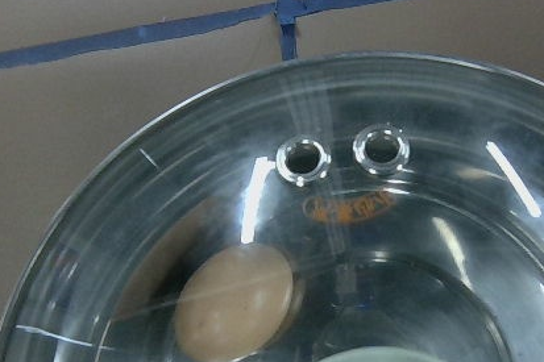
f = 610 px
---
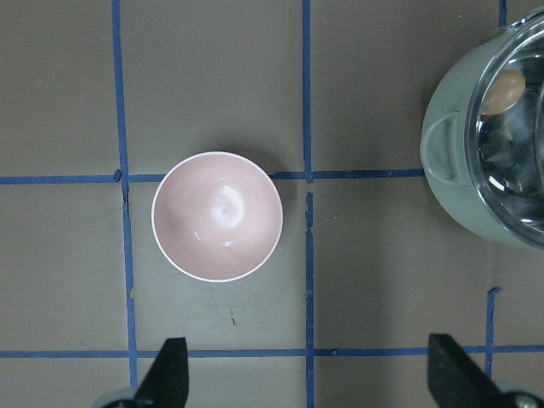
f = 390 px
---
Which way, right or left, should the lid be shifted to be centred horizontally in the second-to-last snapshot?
Left.
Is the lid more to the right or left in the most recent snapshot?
Right.
